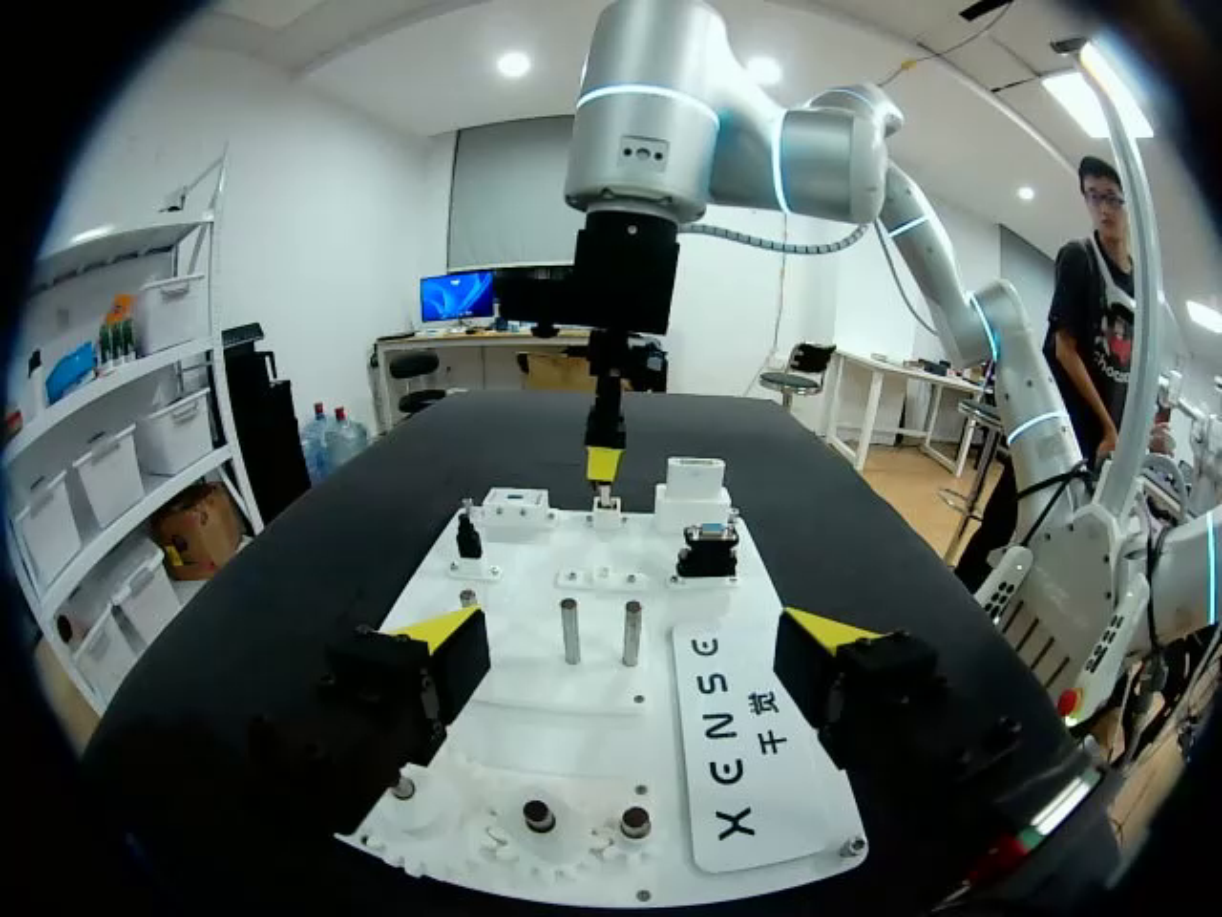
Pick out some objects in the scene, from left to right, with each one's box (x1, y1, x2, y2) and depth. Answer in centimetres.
1. black office chair: [390, 352, 447, 416], 205.1 cm
2. computer monitor: [420, 271, 495, 323], 267.1 cm
3. black cable connector: [456, 512, 483, 560], 24.9 cm
4. metal peg: [561, 598, 580, 665], 17.5 cm
5. metal peg: [622, 600, 642, 667], 17.6 cm
6. white connector block: [655, 457, 731, 533], 31.6 cm
7. black office chair: [760, 342, 836, 409], 223.1 cm

